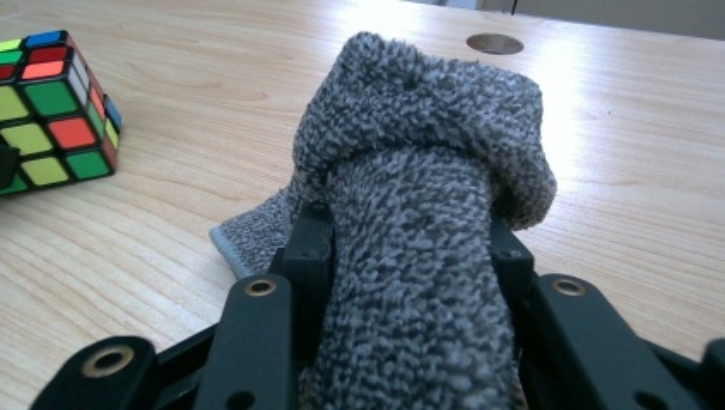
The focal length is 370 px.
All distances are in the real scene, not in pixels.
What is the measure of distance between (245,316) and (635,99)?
0.301 meters

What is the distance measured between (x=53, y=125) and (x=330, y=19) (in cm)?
27.6

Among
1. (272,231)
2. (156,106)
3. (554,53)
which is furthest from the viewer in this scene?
(554,53)

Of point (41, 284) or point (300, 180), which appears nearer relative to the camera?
point (300, 180)

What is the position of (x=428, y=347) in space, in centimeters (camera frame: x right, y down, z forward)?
(1.1, 2.3, 6.0)

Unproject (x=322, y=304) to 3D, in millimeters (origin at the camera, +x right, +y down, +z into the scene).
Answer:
(-8, 21, 76)

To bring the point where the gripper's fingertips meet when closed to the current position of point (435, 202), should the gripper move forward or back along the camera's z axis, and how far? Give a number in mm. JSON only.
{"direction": "back", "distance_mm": 39}

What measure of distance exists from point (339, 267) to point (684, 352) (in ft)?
0.425

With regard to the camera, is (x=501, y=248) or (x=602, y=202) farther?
(x=602, y=202)

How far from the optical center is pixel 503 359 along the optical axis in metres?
0.062

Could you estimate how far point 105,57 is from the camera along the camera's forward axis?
31.5 cm

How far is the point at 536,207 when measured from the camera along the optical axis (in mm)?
93

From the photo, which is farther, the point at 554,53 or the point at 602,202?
the point at 554,53

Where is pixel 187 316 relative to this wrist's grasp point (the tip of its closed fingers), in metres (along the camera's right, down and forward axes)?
(-0.076, 0.037, 0.030)

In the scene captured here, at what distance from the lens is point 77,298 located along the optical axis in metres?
0.148

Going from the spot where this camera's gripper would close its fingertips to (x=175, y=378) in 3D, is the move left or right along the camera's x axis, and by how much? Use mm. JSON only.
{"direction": "left", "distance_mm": 41}

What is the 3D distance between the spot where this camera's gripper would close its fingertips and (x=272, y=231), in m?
0.057

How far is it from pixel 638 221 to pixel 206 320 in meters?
0.198

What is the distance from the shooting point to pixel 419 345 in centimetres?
6.1

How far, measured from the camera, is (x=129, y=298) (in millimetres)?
148

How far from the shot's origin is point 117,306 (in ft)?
0.476

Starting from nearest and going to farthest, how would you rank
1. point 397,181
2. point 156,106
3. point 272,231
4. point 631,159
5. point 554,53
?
point 397,181, point 272,231, point 631,159, point 156,106, point 554,53

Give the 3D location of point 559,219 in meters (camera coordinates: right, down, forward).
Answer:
(0.095, 0.007, 0.177)

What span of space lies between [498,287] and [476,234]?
1.1cm

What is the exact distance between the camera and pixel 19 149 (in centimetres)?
17.6

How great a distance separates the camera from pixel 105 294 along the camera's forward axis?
14.9 centimetres

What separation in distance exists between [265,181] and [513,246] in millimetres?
146
